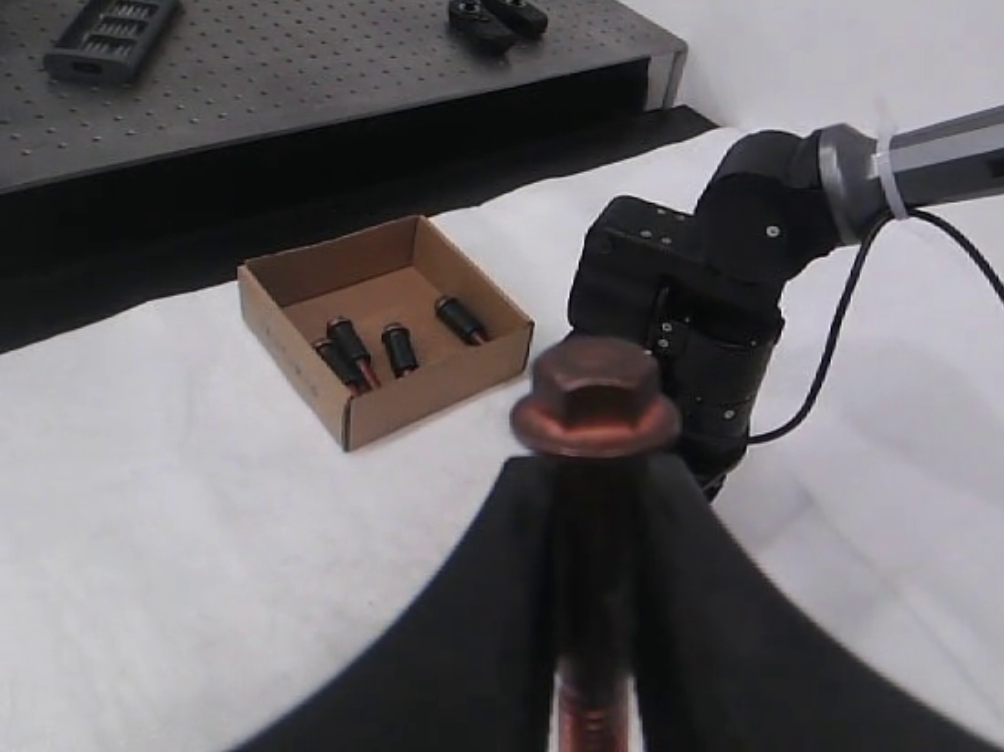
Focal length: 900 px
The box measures 158 millimetres across.
